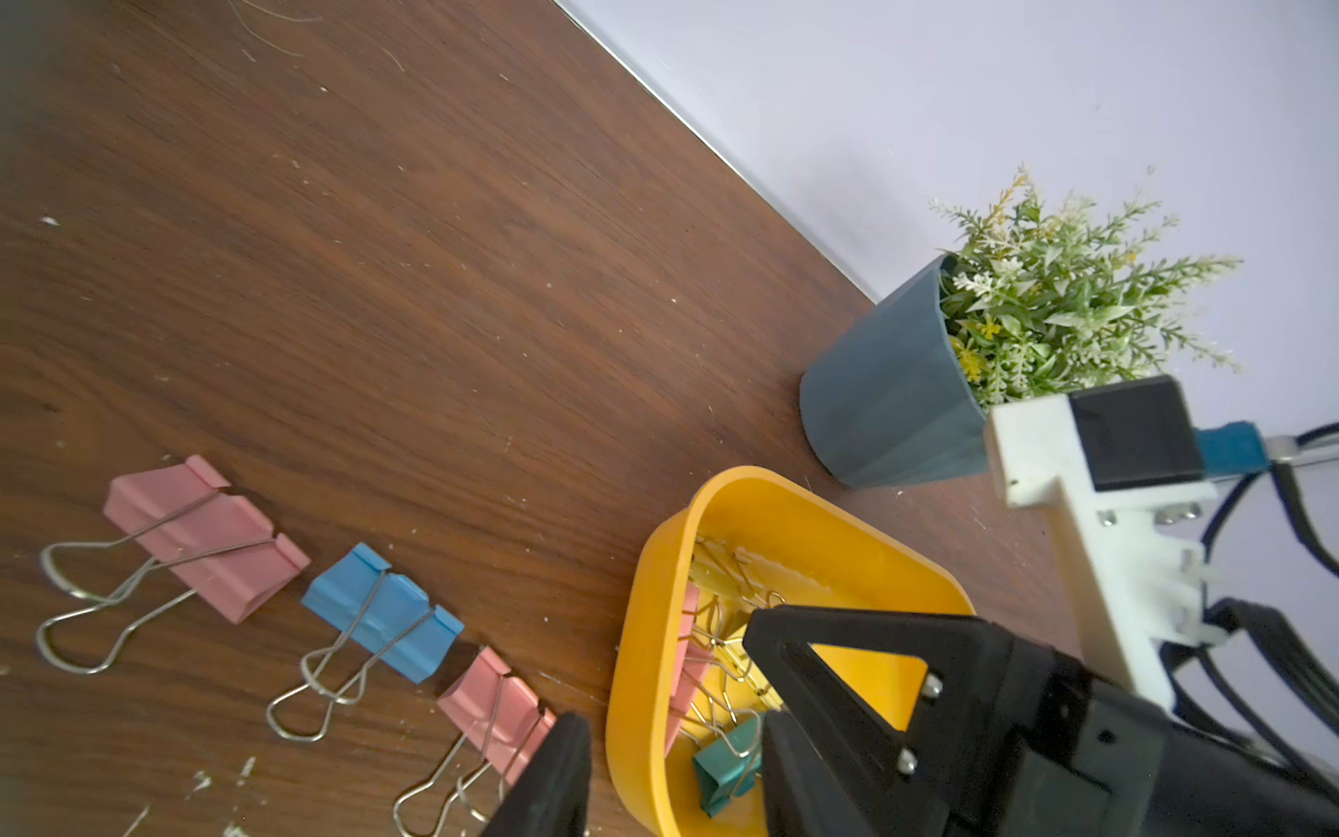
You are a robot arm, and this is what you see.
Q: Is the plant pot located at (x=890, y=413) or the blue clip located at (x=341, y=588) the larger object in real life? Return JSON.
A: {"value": "plant pot"}
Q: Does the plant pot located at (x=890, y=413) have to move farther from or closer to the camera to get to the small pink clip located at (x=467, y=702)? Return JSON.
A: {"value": "closer"}
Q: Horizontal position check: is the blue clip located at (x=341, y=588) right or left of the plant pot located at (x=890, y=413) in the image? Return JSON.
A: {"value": "left"}
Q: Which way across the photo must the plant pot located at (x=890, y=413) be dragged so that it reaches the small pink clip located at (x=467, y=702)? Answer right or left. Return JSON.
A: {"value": "left"}
